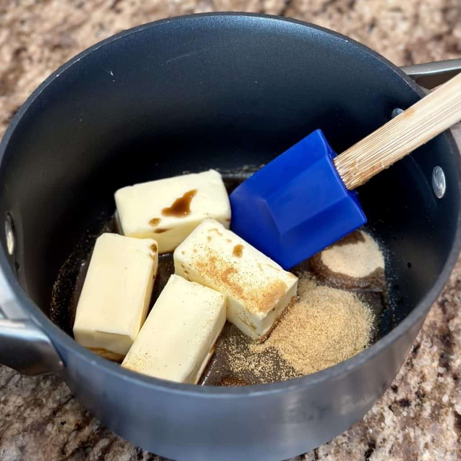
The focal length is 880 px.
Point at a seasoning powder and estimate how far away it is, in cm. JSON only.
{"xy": [321, 328], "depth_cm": 47.8}
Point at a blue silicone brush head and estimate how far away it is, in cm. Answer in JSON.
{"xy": [296, 204], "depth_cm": 49.1}
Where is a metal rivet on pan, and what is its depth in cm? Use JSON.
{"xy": [9, 234], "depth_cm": 42.5}
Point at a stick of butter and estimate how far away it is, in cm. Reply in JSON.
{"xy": [236, 276], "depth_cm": 47.6}
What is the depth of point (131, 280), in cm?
47.6
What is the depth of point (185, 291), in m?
0.47
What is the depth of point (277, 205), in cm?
49.8
